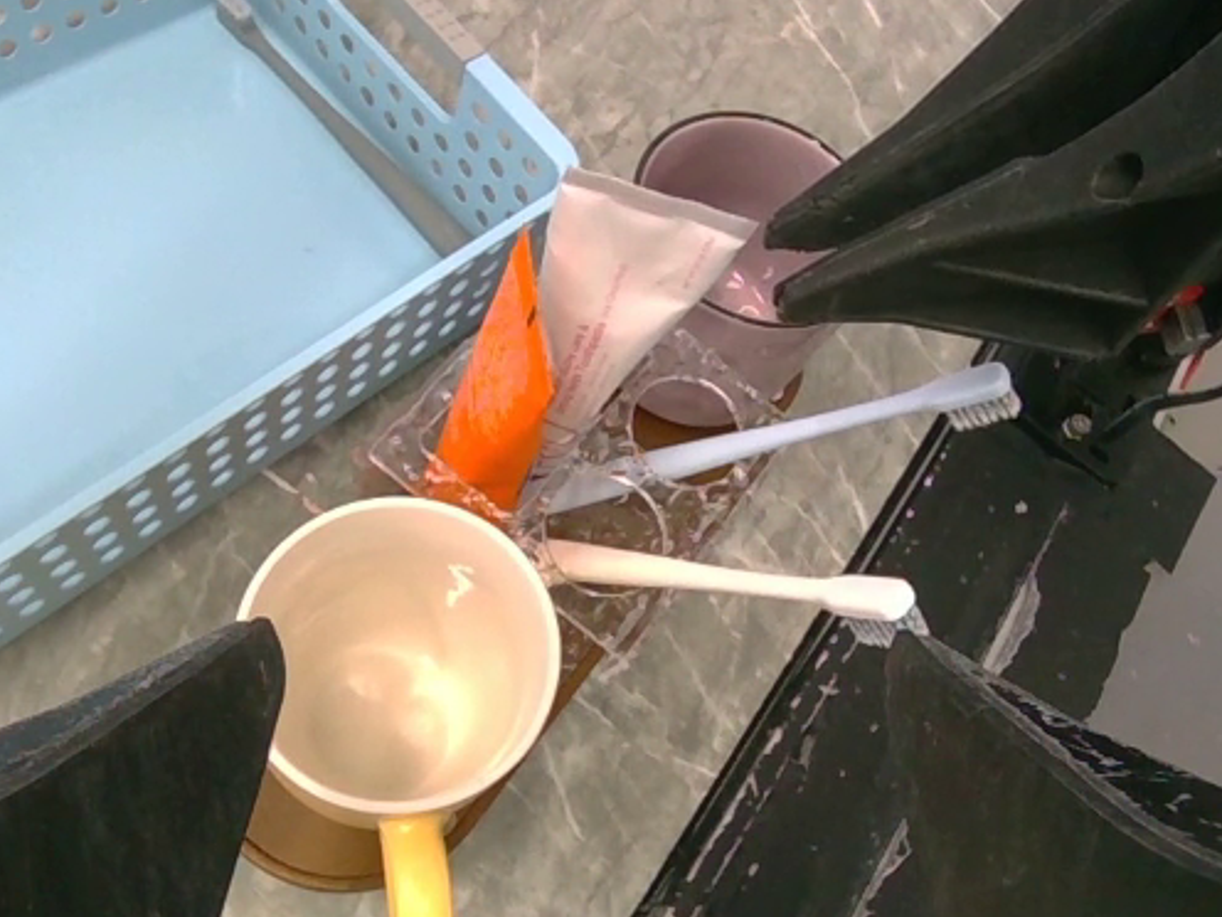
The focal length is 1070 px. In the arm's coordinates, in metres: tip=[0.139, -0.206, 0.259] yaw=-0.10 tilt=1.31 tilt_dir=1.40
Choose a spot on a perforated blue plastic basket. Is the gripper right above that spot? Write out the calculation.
Perforated blue plastic basket: pixel (6, 269)
Where the gripper would land: (466, 792)
Error right in the picture ≈ -0.174 m
Error up in the picture ≈ 0.204 m
Picture right, in the arm's axes = (cos(yaw), sin(yaw)) = (cos(-0.10), sin(-0.10)) = (0.995, -0.100)
Picture up, in the arm's axes = (-sin(yaw), cos(yaw)) = (0.100, 0.995)
Move = error right × picture right + error up × picture up = -0.174 × (0.995, -0.100) + 0.204 × (0.100, 0.995) = (-0.153, 0.220) m
Goal = tip + move = (0.139, -0.206) + (-0.153, 0.220) = (-0.014, 0.014) m
Distance to move = √((-0.153)² + 0.220²) = 0.268 m
Lined up (within 0.02 m)? 0.268 ≥ 0.02, so no
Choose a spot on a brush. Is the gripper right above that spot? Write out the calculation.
Brush: pixel (976, 400)
Where the gripper would land: (466, 792)
Error right in the picture ≈ 0.122 m
Error up in the picture ≈ 0.102 m
Picture right, in the arm's axes = (cos(yaw), sin(yaw)) = (cos(-0.10), sin(-0.10)) = (0.995, -0.100)
Picture up, in the arm's axes = (-sin(yaw), cos(yaw)) = (0.100, 0.995)
Move = error right × picture right + error up × picture up = 0.122 × (0.995, -0.100) + 0.102 × (0.100, 0.995) = (0.132, 0.089) m
Goal = tip + move = (0.139, -0.206) + (0.132, 0.089) = (0.271, -0.117) m
Distance to move = √(0.132² + 0.089²) = 0.159 m
Lined up (within 0.02 m)? 0.159 ≥ 0.02, so no
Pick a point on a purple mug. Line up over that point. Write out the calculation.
Purple mug: pixel (730, 158)
Where the gripper would land: (466, 792)
Error right in the picture ≈ 0.082 m
Error up in the picture ≈ 0.233 m
Picture right, in the arm's axes = (cos(yaw), sin(yaw)) = (cos(-0.10), sin(-0.10)) = (0.995, -0.100)
Picture up, in the arm's axes = (-sin(yaw), cos(yaw)) = (0.100, 0.995)
Move = error right × picture right + error up × picture up = 0.082 × (0.995, -0.100) + 0.233 × (0.100, 0.995) = (0.105, 0.224) m
Goal = tip + move = (0.139, -0.206) + (0.105, 0.224) = (0.244, 0.018) m
Distance to move = √(0.105² + 0.224²) = 0.247 m
Already lined up (within 0.02 m)? 0.247 ≥ 0.02, so no
